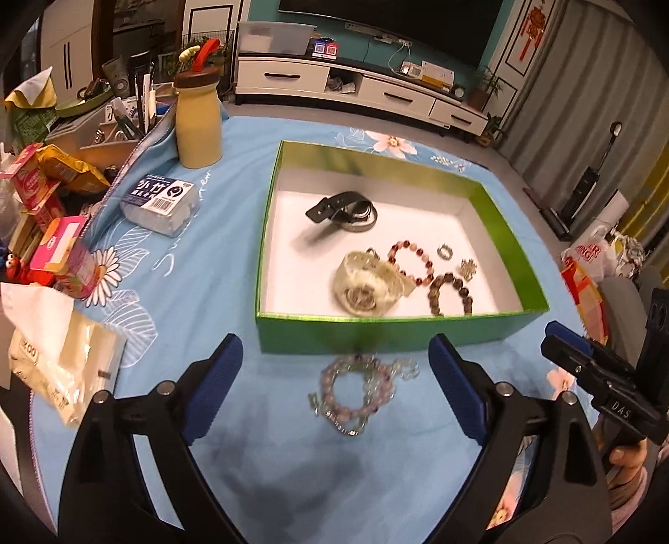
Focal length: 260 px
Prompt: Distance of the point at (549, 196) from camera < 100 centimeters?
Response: no

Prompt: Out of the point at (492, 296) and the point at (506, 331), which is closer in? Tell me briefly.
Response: The point at (506, 331), I think.

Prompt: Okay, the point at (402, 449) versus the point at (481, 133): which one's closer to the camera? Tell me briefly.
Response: Going with the point at (402, 449).

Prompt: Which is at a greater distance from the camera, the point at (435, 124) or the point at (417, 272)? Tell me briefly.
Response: The point at (435, 124) is the more distant one.

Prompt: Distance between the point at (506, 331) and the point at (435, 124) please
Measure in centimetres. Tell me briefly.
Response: ~204.8 centimeters

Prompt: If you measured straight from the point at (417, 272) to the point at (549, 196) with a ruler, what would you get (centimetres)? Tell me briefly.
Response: Close to 239.3 centimeters.

